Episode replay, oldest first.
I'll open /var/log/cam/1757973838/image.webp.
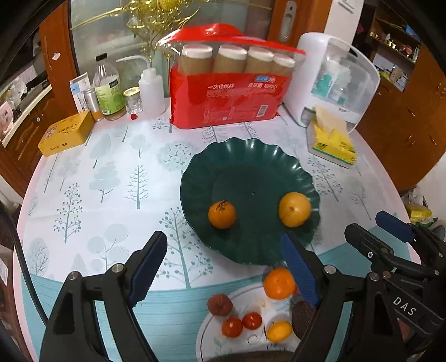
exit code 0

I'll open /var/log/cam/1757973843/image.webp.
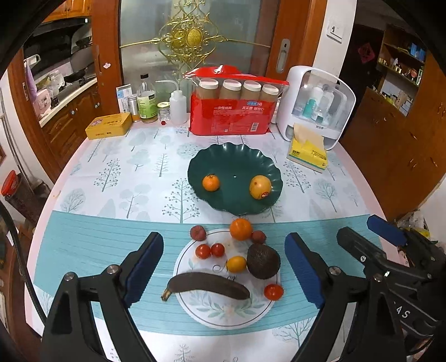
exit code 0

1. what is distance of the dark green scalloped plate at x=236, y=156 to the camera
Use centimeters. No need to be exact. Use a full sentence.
The z-distance from the camera to the dark green scalloped plate at x=236, y=156 is 49 cm.
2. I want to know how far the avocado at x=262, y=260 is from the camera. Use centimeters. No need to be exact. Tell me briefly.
The avocado at x=262, y=260 is at a depth of 26 cm.
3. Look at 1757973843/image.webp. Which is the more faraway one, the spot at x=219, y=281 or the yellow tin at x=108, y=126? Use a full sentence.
Given the spot at x=219, y=281 and the yellow tin at x=108, y=126, the farther one from the lens is the yellow tin at x=108, y=126.
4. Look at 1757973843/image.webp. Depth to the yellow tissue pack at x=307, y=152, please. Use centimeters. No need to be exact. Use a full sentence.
In camera coordinates, the yellow tissue pack at x=307, y=152 has a depth of 48 cm.
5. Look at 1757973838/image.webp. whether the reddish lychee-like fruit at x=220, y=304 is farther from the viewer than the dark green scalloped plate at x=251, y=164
no
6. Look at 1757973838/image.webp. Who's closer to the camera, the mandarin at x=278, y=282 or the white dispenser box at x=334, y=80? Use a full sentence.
Between the white dispenser box at x=334, y=80 and the mandarin at x=278, y=282, the nearer to the camera turns out to be the mandarin.
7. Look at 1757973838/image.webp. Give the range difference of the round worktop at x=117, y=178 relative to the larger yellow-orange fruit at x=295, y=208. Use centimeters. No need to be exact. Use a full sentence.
The depth of the round worktop at x=117, y=178 exceeds that of the larger yellow-orange fruit at x=295, y=208 by 5 cm.
